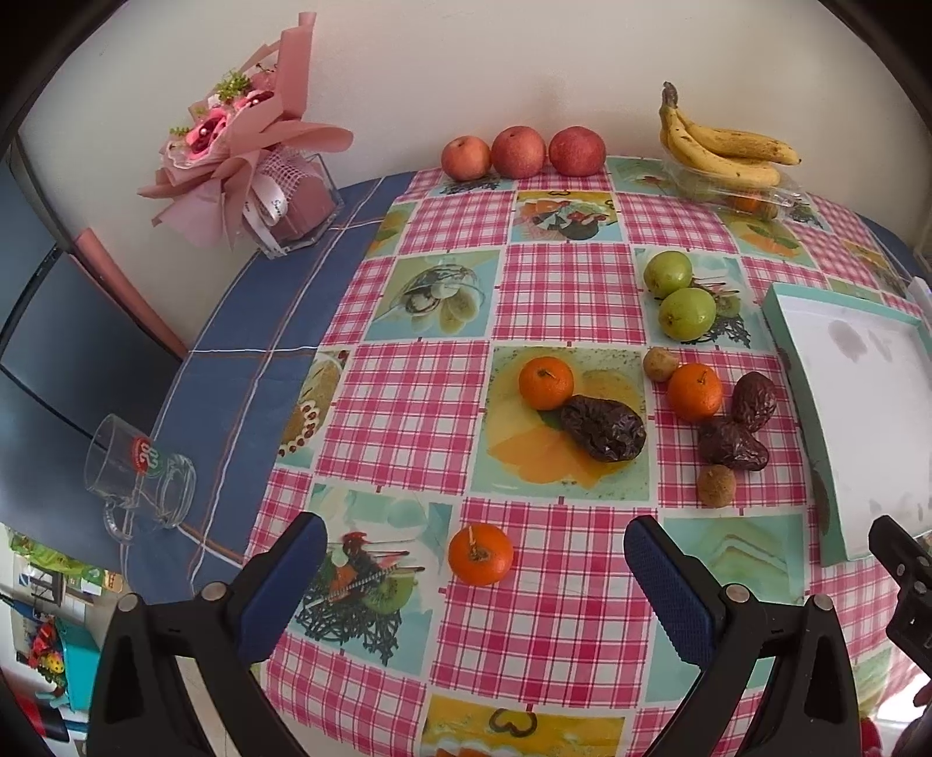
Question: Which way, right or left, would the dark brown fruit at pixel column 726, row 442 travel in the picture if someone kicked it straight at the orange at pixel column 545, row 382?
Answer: left

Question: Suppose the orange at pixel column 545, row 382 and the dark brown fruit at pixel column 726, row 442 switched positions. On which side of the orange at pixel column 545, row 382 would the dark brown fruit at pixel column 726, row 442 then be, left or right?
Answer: left

